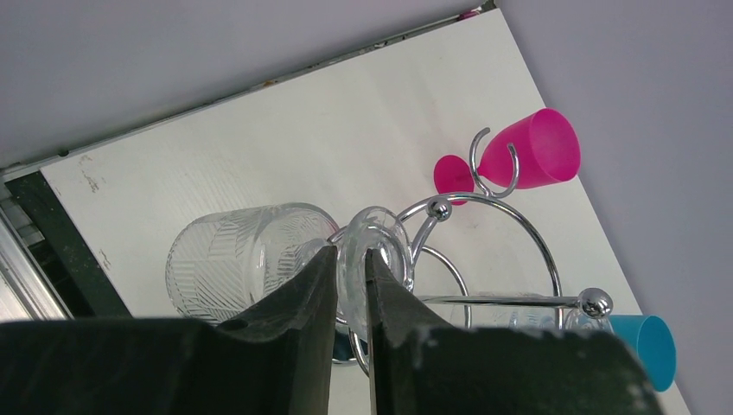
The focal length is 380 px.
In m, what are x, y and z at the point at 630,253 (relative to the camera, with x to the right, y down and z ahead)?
(0.496, 0.077, 0.690)

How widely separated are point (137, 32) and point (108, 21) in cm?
2.4

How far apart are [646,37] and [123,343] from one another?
0.697 metres

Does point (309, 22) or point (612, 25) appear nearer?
point (309, 22)

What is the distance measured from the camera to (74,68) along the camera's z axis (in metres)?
0.253

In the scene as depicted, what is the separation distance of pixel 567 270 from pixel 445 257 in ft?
0.909

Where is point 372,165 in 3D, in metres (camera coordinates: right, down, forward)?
(0.011, -0.060, 0.485)

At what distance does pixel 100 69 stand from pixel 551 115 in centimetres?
42.4

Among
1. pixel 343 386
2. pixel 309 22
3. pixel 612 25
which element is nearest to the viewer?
pixel 309 22

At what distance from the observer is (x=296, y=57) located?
44.4 centimetres

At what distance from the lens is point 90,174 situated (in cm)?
33.9

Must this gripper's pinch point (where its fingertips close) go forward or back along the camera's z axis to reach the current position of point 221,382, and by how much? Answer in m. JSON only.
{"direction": "back", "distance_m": 0.109}

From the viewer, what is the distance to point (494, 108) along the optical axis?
61.4 centimetres

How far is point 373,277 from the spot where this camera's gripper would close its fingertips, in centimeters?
4.4

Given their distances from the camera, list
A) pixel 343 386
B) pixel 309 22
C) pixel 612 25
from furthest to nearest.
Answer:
pixel 612 25
pixel 343 386
pixel 309 22

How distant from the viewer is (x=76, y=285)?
0.329 m

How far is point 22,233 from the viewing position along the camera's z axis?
317 mm

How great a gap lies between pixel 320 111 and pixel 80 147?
25.0cm

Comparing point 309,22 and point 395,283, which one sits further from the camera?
point 309,22

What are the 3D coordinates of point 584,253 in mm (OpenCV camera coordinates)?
(394, 74, 663)

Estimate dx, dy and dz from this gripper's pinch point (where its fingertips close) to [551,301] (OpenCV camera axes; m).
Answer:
(0.098, 0.027, 0.035)

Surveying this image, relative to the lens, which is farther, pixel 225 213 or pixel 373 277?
pixel 225 213

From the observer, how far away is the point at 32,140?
31.1 centimetres

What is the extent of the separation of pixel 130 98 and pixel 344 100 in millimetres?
240

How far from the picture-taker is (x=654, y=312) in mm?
707

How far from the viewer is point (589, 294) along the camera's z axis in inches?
6.54

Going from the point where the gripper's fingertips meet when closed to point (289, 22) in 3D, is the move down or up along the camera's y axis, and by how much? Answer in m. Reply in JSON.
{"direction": "up", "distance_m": 0.196}
